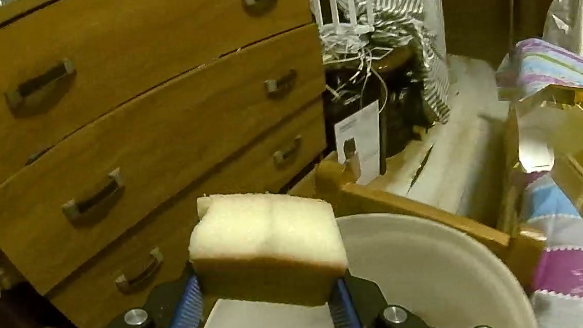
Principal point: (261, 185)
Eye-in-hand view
**Question:** Report x, y, z in millimeters for the router, relative to the camera, with axes x right, y up, z backward.
**Answer:** (302, 576, -1054)

**Question:** how far is the sponge from the camera along each axis (x right, y up, z backward)? give three numbers in millimeters.
**Answer:** (0, -20, -94)

